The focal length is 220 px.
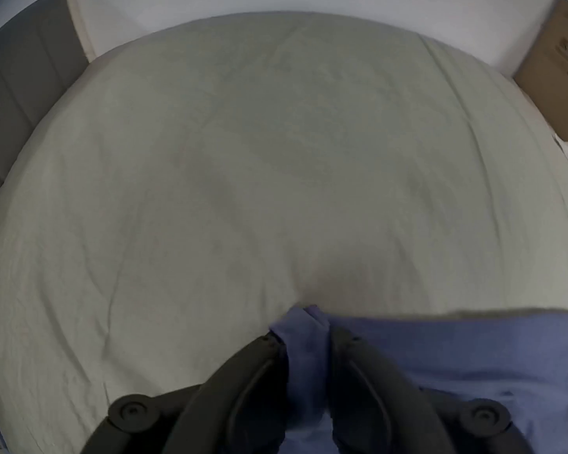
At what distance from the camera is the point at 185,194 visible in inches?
5.71

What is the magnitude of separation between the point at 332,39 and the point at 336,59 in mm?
96

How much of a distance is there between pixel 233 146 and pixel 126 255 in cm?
11.0

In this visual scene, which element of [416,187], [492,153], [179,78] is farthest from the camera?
[179,78]

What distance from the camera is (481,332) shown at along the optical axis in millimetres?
97

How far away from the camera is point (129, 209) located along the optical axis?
14.2 centimetres

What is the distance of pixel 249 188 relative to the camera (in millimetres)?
145

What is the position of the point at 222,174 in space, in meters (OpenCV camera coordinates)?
(-0.044, -0.037, 0.151)

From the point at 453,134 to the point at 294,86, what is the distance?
175 mm

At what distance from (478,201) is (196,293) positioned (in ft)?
0.731

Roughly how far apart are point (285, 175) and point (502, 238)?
7.34 inches

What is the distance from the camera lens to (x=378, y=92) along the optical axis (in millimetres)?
201

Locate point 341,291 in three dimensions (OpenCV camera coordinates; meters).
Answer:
(0.031, 0.035, 0.115)

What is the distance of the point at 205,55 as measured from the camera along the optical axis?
255mm

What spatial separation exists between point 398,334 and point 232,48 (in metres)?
0.392

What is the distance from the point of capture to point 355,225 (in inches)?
5.19

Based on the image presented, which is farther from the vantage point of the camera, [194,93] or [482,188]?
[194,93]

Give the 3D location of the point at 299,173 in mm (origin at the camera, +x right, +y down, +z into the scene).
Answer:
(10, -37, 150)

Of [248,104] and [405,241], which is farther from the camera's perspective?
[248,104]

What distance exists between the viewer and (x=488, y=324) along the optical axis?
97 mm

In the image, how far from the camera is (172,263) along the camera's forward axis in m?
0.124

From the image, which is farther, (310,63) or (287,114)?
(310,63)

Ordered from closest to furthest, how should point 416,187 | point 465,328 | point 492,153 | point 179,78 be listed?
point 465,328, point 416,187, point 492,153, point 179,78
